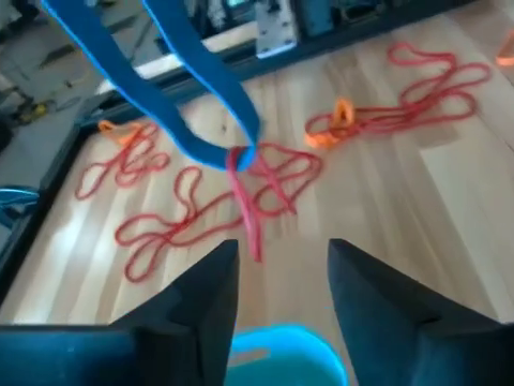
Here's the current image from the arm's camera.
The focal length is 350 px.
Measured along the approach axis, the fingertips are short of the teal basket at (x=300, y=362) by 0.04 m.
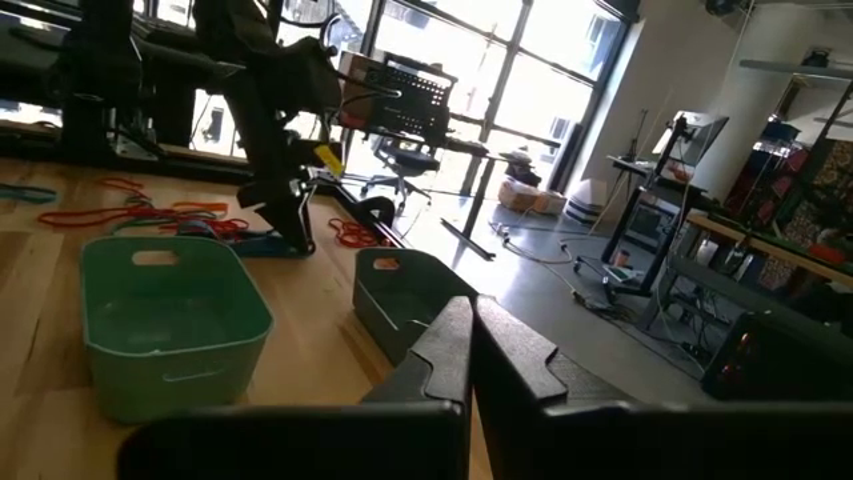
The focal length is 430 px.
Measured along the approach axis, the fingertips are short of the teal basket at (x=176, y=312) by 0.22 m.
